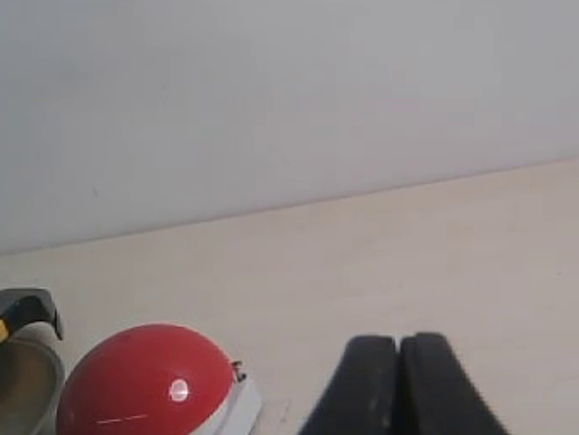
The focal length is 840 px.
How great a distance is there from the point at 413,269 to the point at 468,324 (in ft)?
0.268

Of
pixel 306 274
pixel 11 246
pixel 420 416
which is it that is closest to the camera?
pixel 420 416

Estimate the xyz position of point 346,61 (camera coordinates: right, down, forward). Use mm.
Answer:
(44, -122, 656)

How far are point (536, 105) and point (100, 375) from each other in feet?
1.268

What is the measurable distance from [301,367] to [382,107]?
0.247 m

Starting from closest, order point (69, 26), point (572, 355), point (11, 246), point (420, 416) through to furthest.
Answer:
point (420, 416) < point (572, 355) < point (69, 26) < point (11, 246)

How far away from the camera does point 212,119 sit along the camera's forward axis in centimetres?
70.5

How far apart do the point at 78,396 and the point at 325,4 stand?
341 mm

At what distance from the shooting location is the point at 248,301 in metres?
0.599

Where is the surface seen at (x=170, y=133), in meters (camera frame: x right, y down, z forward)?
(-0.098, -0.071, 0.719)

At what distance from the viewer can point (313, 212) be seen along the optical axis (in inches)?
27.52

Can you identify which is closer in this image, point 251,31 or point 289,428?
point 289,428

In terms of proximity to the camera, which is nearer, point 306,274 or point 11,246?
point 306,274

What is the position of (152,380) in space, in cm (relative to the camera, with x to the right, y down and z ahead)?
(-6.5, 7.8, 42.9)

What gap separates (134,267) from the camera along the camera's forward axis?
2.303ft

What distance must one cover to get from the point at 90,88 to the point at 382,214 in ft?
0.855

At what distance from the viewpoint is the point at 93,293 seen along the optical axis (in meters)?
0.682

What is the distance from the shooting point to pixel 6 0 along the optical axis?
688mm

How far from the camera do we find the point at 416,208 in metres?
0.653

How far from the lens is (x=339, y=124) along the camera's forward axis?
68.5 centimetres

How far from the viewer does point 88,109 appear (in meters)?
0.723

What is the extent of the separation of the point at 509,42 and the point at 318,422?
575 millimetres

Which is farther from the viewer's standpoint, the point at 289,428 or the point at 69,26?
the point at 69,26
